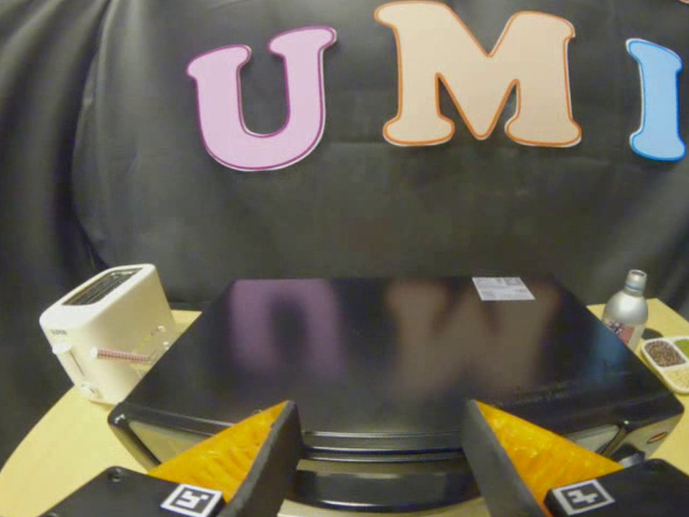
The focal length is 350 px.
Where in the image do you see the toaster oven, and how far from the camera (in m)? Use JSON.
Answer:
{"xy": [393, 357], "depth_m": 0.209}

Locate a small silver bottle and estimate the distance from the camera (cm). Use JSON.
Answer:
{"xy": [626, 307], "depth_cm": 32.8}

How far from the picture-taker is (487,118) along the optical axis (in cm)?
52.5

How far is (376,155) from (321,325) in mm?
429

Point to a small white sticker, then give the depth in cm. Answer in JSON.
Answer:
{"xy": [502, 288], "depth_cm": 29.0}

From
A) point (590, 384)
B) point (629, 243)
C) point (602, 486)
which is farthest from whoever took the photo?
point (629, 243)

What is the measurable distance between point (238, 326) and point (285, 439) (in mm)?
154

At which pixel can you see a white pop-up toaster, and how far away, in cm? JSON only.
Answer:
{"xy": [109, 330], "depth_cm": 36.7}

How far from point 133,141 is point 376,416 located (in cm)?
78.1

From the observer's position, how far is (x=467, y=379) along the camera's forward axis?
0.180 m

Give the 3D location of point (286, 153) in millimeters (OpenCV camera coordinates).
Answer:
(-109, -218, 608)

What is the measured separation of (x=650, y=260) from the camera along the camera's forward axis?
1.886 ft

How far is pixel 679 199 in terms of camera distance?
1.651ft

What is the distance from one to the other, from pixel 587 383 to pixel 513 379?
0.047m

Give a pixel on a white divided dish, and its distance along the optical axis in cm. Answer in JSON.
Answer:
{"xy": [685, 363], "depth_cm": 32.7}

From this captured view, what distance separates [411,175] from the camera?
59.3 cm

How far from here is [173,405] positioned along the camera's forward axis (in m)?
0.172

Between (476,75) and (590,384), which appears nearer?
(590,384)

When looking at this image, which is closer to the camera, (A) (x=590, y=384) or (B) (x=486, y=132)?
(A) (x=590, y=384)

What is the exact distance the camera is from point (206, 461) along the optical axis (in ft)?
0.293

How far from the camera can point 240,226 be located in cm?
68.0

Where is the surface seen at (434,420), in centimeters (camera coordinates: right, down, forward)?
(4.2, 9.2, 15.2)
